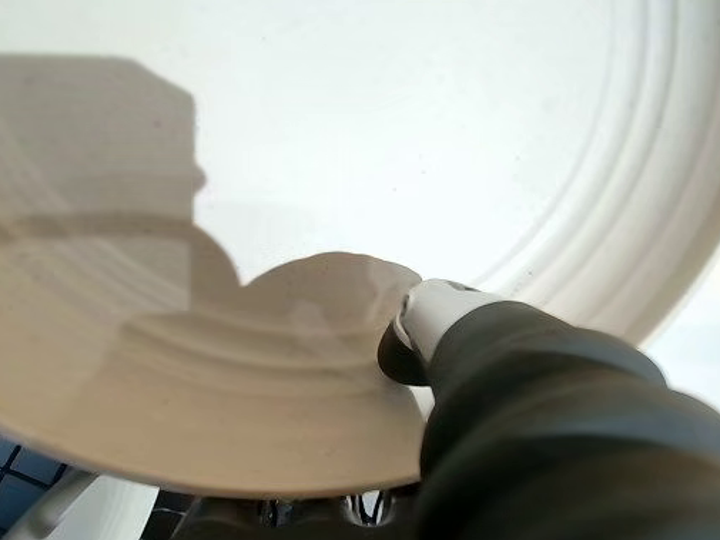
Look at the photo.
i need the depth for the spot at (204,258)
a: 4.1 cm
b: 7.0 cm
c: 11.9 cm
d: 2.5 cm
c: 11.9 cm
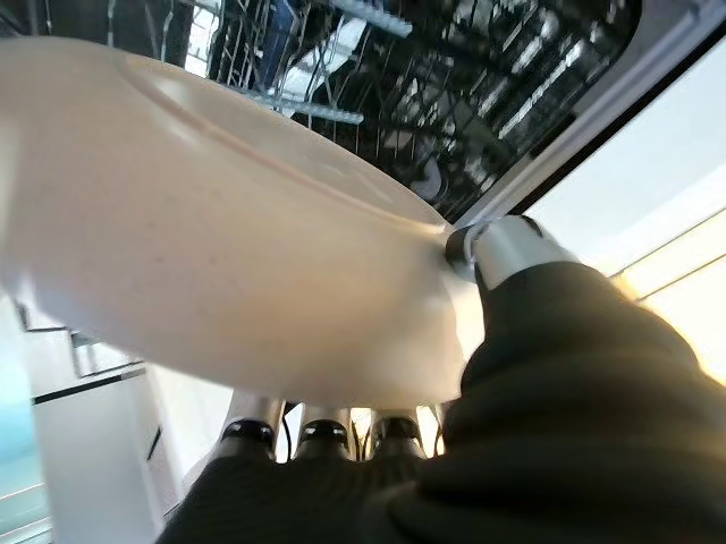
i need the depth for the spot at (162,166)
a: 7.5 cm
b: 3.9 cm
a: 7.5 cm
